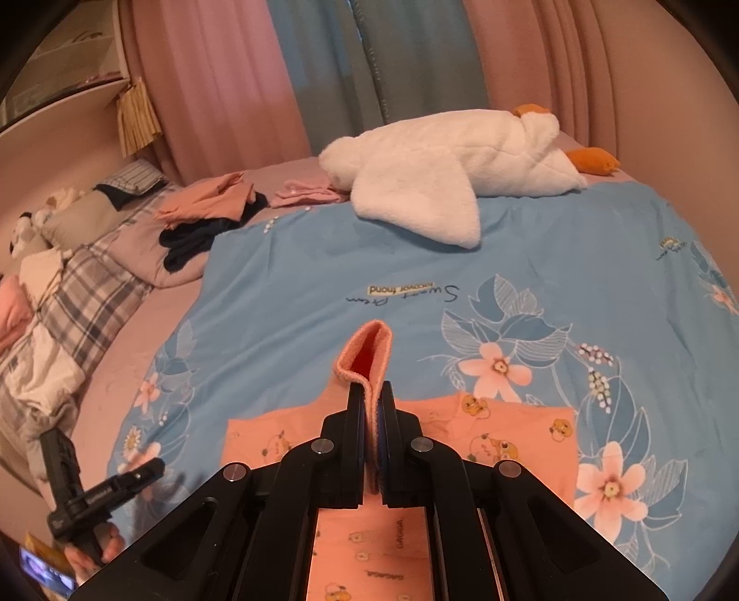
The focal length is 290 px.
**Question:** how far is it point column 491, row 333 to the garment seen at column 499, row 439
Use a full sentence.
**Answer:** The segment joining point column 491, row 333 and the garment seen at column 499, row 439 has a length of 147 mm.

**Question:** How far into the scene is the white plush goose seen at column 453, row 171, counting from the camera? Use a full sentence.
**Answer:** From where the picture was taken, the white plush goose seen at column 453, row 171 is about 427 mm away.

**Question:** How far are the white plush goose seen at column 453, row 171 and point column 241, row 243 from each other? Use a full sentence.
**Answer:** A straight line from the white plush goose seen at column 453, row 171 to point column 241, row 243 would be 476 mm long.

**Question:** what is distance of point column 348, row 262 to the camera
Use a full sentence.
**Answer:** Point column 348, row 262 is at a depth of 520 mm.

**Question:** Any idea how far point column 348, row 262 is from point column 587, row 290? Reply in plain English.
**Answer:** Straight-line distance, point column 348, row 262 to point column 587, row 290: 414 mm.

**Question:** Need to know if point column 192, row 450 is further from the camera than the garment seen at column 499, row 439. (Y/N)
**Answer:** Y

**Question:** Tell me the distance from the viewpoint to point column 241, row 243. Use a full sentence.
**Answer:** The camera sees point column 241, row 243 at a depth of 597 mm.

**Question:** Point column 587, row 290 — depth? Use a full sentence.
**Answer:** Relative to the camera, point column 587, row 290 sits at a depth of 331 mm.

